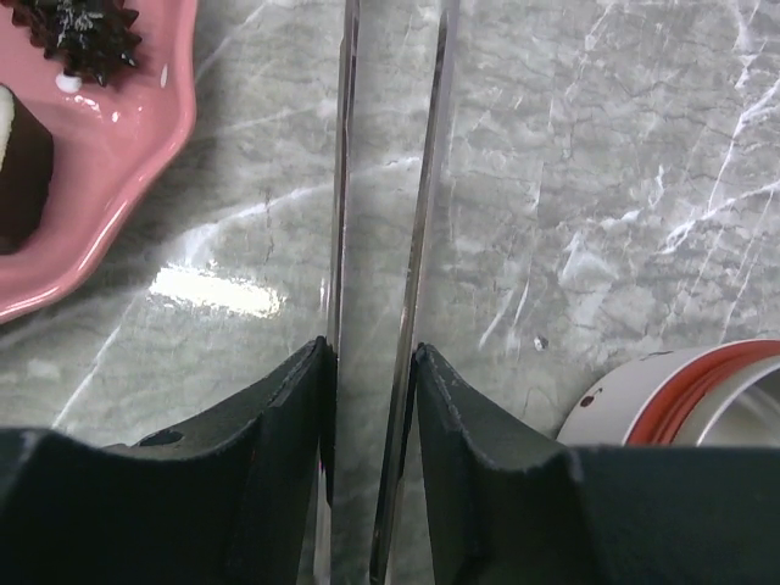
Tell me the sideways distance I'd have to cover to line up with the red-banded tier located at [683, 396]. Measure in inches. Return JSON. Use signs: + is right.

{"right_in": 3.3}

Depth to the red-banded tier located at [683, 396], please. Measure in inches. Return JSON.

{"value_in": 4.9}

